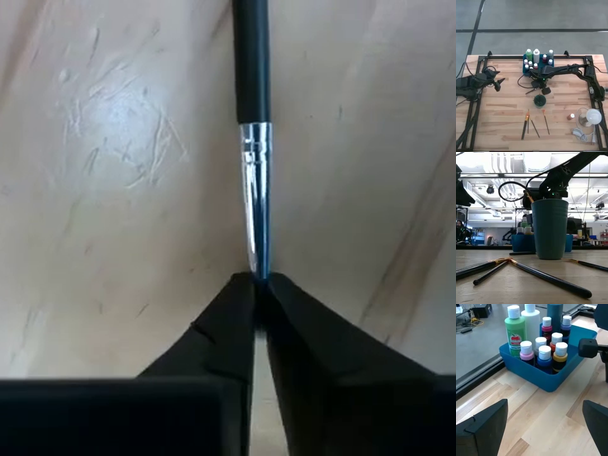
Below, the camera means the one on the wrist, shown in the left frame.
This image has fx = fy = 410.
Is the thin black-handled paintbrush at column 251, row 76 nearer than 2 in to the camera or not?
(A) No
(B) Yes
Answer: A
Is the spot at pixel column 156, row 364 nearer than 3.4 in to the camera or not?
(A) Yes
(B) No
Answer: A
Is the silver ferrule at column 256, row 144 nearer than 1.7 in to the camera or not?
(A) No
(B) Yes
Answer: A
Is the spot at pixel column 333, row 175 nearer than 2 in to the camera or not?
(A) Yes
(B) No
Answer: B
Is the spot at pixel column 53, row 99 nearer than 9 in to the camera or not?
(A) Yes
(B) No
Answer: A
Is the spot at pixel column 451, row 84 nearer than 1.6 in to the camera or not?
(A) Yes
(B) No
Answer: B
